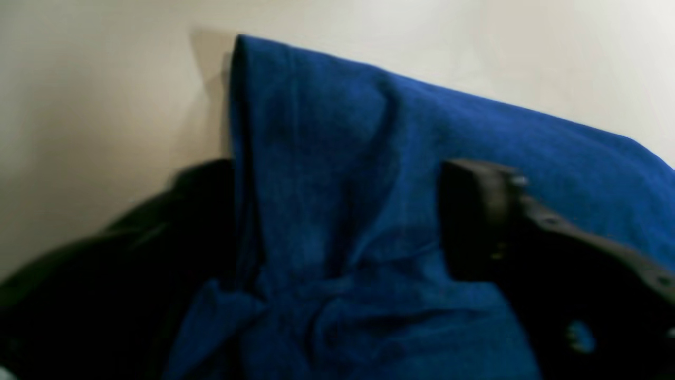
For the surface at (x=31, y=146) and the surface at (x=671, y=41), which is farther from the camera? Answer in a sentence.
The surface at (x=671, y=41) is the farther one.
camera to the surface at (x=27, y=210) distance pls
Tell me briefly.
Close to 92 mm.
Find the depth of the surface at (x=69, y=181). Answer in a sentence.
It's about 96 mm away.
the depth at the surface at (x=157, y=113)? Tell me briefly.
107 mm.
